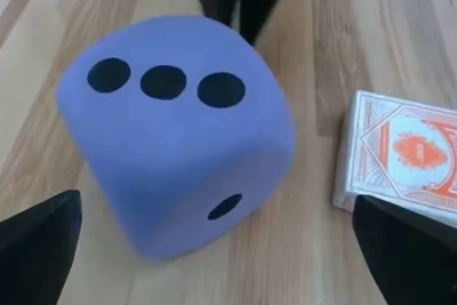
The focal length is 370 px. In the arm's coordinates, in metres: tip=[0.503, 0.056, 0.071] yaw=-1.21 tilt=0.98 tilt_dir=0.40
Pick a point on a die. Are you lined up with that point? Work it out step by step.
Die: pixel (178, 133)
Where the gripper would land if lowered straight down: (214, 282)
Gap right in the picture ≈ -0.012 m
Gap up in the picture ≈ 0.024 m
Picture right, in the arm's axes = (cos(yaw), sin(yaw)) = (cos(-1.21), sin(-1.21)) = (0.353, -0.936)
Picture up, in the arm's axes = (-sin(yaw), cos(yaw)) = (0.936, 0.353)
Move = gap right × picture right + gap up × picture up = -0.012 × (0.353, -0.936) + 0.024 × (0.936, 0.353) = (0.018, 0.020) m
Target = tip + move = (0.503, 0.056) + (0.018, 0.020) = (0.521, 0.076) m
Distance to move = √(0.018² + 0.020²) = 0.027 m
Lined up (within 0.02 m)? 0.027 ≥ 0.02, so no
